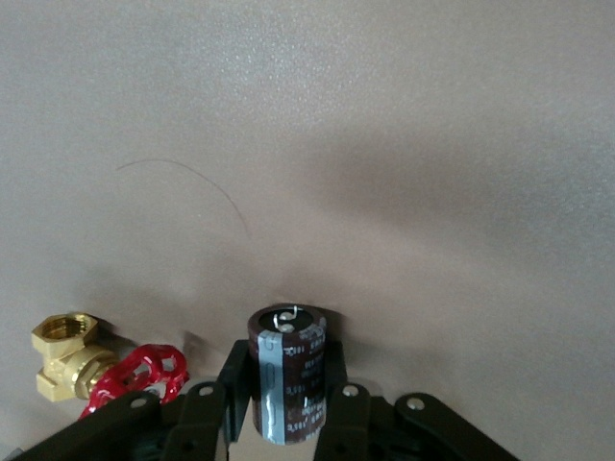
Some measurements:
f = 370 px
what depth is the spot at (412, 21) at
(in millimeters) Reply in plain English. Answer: The depth of the spot at (412, 21) is 118 mm.
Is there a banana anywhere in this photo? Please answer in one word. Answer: No
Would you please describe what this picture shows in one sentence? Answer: A black gripper is at a dark brown cylindrical capacitor with a pale stripe, beside a brass valve with a red handwheel, on a plain light-coloured surface.
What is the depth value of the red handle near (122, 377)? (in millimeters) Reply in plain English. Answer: The estimated depth of the red handle near (122, 377) from the camera is 144 mm.
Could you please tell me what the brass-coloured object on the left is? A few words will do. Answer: A brass gate valve
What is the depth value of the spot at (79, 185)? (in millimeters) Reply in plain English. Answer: The camera's distance to the spot at (79, 185) comes out to 166 mm.
